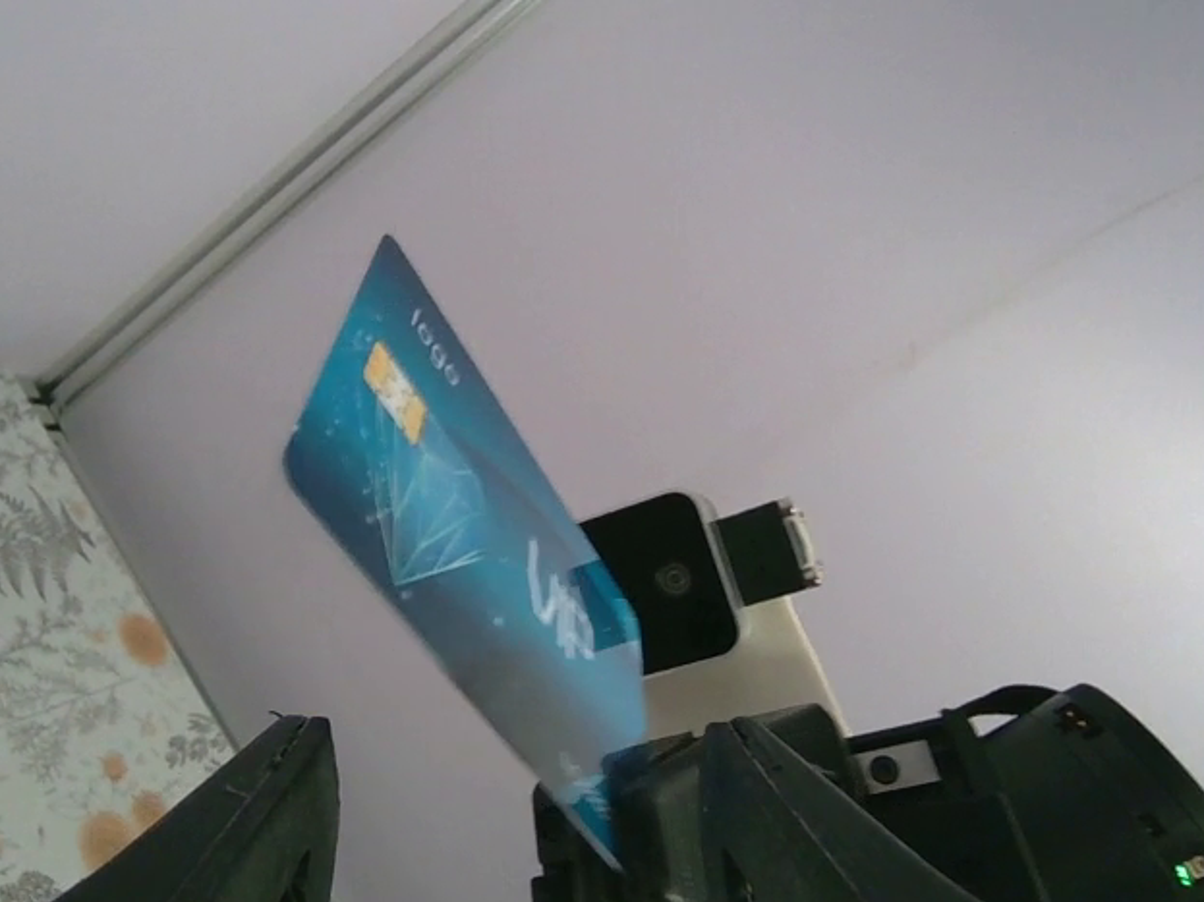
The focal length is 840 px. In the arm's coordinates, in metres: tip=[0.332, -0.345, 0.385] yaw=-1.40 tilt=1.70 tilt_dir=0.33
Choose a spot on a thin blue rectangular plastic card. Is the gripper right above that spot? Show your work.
Thin blue rectangular plastic card: pixel (457, 563)
Spot straight below the gripper: (522, 763)
Offset right in the picture ≈ -0.021 m
Offset up in the picture ≈ 0.006 m
Picture right, in the arm's axes = (cos(yaw), sin(yaw)) = (cos(-1.40), sin(-1.40)) = (0.170, -0.985)
Picture up, in the arm's axes = (-sin(yaw), cos(yaw)) = (0.985, 0.170)
Move = offset right × picture right + offset up × picture up = -0.021 × (0.170, -0.985) + 0.006 × (0.985, 0.170) = (0.002, 0.022) m
New position = tip + move = (0.332, -0.345) + (0.002, 0.022) = (0.334, -0.323) m
Length of the move = √(0.002² + 0.022²) = 0.022 m
Lined up (within 0.02 m)? 0.022 ≥ 0.02, so no
